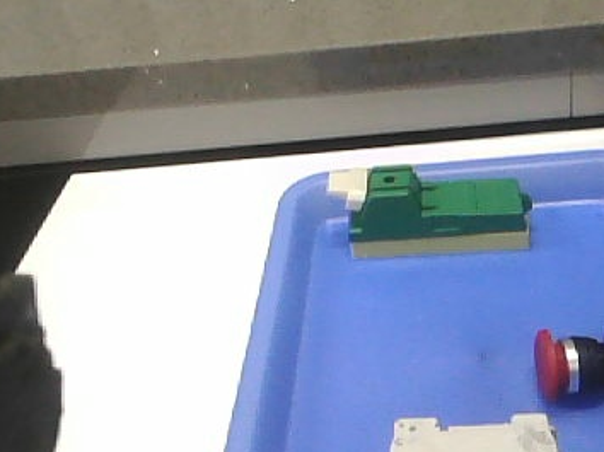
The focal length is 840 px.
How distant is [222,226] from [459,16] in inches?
9.45

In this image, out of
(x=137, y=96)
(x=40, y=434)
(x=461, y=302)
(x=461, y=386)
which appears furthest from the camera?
(x=137, y=96)

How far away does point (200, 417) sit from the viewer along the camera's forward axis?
1.571 feet

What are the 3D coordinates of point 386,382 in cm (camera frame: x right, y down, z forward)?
(4.7, 8.6, 47.2)

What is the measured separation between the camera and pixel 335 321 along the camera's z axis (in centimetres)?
51.7

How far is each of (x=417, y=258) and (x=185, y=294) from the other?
0.154 m

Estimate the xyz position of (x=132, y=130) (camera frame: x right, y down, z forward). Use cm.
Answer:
(-13.6, -7.7, 68.7)

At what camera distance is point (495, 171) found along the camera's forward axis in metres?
0.565

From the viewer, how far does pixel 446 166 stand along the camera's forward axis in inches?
22.76

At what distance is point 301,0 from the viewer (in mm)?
701

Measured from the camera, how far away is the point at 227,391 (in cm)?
49.0

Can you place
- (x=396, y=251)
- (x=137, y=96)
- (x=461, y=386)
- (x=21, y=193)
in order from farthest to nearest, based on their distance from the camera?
(x=21, y=193), (x=137, y=96), (x=396, y=251), (x=461, y=386)

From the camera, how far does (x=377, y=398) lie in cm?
46.4

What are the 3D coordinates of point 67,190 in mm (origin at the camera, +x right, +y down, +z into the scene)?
(-186, -30, 690)

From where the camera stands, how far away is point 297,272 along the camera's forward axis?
0.541 metres

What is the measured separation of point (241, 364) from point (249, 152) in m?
0.234

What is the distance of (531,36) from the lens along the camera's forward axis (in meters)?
0.598

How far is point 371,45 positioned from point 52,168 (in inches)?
11.39

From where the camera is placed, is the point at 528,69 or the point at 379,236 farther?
the point at 528,69

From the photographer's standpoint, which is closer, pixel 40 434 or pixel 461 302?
pixel 40 434

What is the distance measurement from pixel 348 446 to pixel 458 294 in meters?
0.125

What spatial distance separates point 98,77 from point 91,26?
9.0 centimetres

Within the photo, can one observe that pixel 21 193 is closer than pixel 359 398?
No
